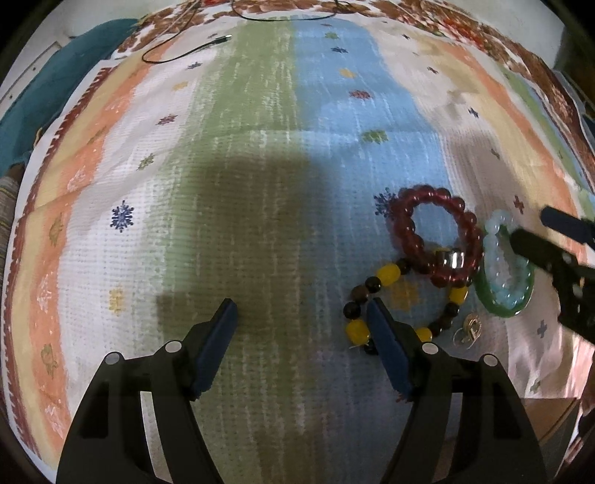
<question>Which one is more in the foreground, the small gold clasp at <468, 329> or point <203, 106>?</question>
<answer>The small gold clasp at <468, 329> is nearer.</answer>
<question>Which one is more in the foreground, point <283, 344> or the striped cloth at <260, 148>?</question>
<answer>Point <283, 344> is nearer.</answer>
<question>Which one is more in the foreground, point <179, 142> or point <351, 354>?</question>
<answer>Point <351, 354> is nearer.</answer>
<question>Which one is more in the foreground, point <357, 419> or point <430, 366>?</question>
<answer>Point <430, 366> is nearer.</answer>
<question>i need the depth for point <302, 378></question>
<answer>I'd say 104mm.</answer>
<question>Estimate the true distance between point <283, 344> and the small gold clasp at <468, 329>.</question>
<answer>I'd say 117mm.</answer>
